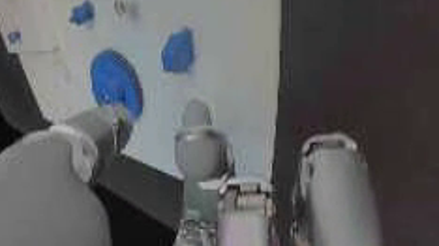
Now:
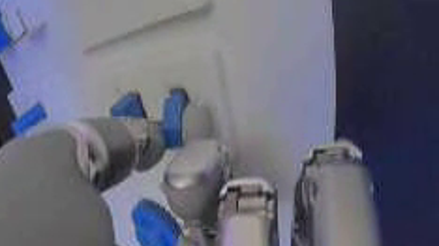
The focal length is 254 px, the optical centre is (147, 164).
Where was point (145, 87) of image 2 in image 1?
out of view
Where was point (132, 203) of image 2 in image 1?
[89, 63]
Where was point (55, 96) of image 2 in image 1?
out of view
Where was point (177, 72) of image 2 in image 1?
out of view
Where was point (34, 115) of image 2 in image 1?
out of view
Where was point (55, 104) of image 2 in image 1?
out of view
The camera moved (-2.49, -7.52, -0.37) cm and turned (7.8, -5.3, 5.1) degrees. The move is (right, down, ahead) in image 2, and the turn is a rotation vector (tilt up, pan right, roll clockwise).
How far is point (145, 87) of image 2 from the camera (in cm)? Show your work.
Match in image 1: out of view, so can't triangulate
Depth: about 15.4 cm
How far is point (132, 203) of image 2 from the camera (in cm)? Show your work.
Match in image 1: (89, 63)
Lens distortion: too large to triangulate
Depth: about 26.1 cm
